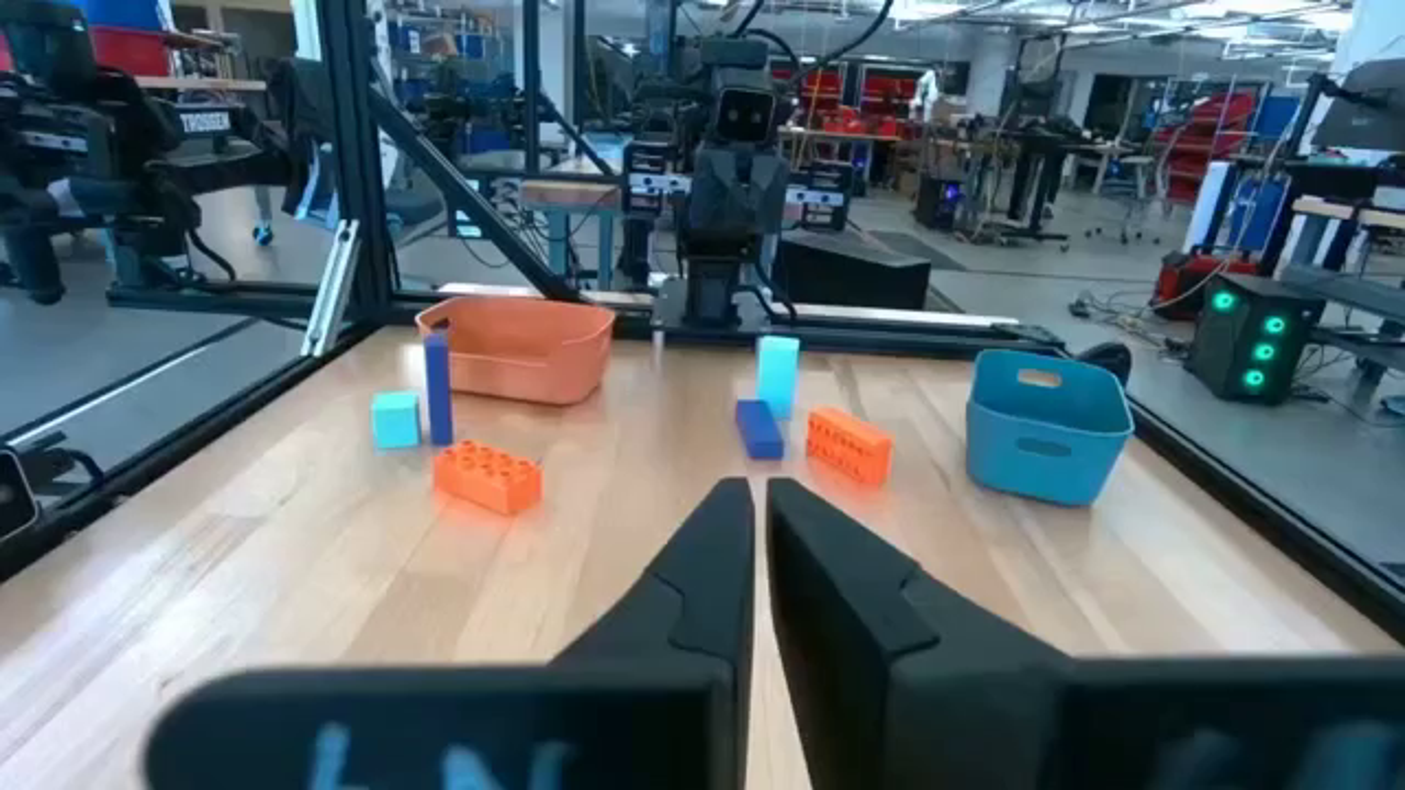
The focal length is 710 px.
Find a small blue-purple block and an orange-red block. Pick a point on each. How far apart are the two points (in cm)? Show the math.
Small blue-purple block: at (758, 426), depth: about 53.3 cm
Orange-red block: at (846, 442), depth: about 49.1 cm
Gap across the image: about 5.8 cm
Depth gap = 53.3 - 49.1 = 4.2 cm
Distance = sqrt(gap across the image^2 + depth gap^2) = sqrt(5.8^2 + 4.2^2) = 7.2 cm
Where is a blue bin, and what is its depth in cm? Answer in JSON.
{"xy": [1061, 464], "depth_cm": 45.9}
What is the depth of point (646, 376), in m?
0.648
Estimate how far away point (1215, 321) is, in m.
3.271
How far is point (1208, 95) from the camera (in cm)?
473.0
